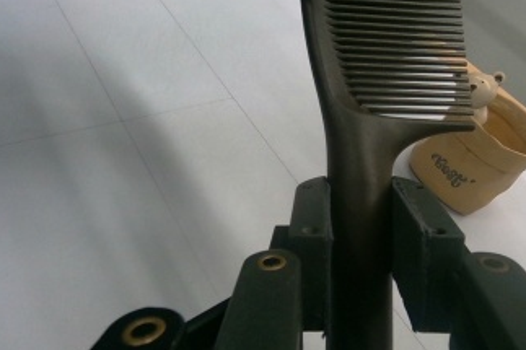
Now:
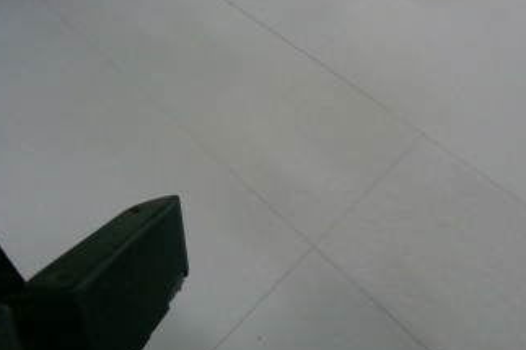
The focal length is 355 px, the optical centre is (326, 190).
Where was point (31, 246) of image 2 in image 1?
out of view
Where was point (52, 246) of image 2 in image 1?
out of view
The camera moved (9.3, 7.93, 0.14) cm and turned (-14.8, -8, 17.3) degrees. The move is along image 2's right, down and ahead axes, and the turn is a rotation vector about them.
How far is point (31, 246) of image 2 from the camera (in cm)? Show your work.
Match in image 1: out of view, so can't triangulate
Depth ~ 18.1 cm
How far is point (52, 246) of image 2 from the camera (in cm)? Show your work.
Match in image 1: out of view, so can't triangulate
Depth ~ 18.1 cm
